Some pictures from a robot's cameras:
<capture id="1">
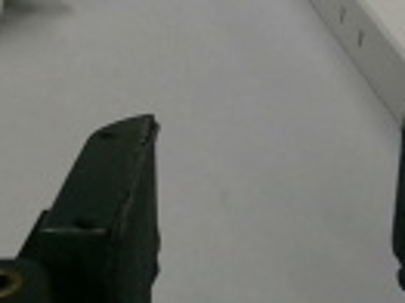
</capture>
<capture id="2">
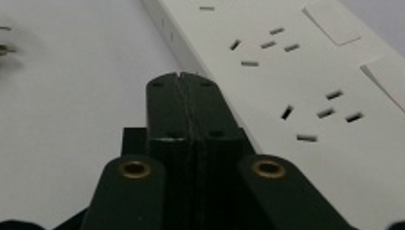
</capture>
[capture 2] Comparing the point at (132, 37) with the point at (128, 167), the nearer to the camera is the point at (128, 167).
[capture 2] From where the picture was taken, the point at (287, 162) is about 3.1 inches away.
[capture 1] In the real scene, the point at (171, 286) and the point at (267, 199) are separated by 1.5 inches, point to point.
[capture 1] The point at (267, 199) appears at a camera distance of 7.6 inches.
